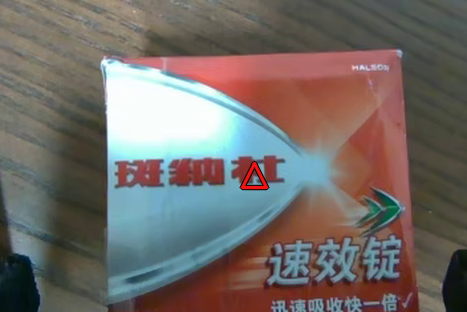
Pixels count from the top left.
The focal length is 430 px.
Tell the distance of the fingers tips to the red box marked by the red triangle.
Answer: About 0.023 metres.
